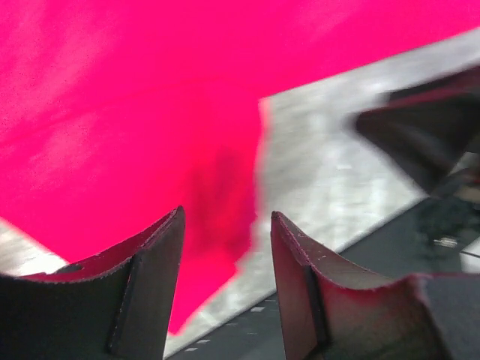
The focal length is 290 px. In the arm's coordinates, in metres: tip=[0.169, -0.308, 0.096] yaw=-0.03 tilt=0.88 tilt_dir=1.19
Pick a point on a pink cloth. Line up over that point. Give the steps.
Pink cloth: pixel (130, 121)
Going straight down, the gripper lands at: (191, 198)
Error right in the image ≈ -0.044 m
Error up in the image ≈ 0.055 m
Image right, in the arm's axes = (cos(yaw), sin(yaw)) = (cos(-0.03), sin(-0.03)) = (1.000, -0.030)
Image up, in the arm's axes = (-sin(yaw), cos(yaw)) = (0.030, 1.000)
Move = error right · image right + error up · image up = -0.044 · (1.000, -0.030) + 0.055 · (0.030, 1.000) = (-0.042, 0.056) m
New position = tip + move = (0.169, -0.308) + (-0.042, 0.056) = (0.127, -0.252) m
Length of the move = √((-0.042)² + 0.056²) = 0.070 m
Lined up before the move (within 0.02 m)? 0.070 ≥ 0.02, so no
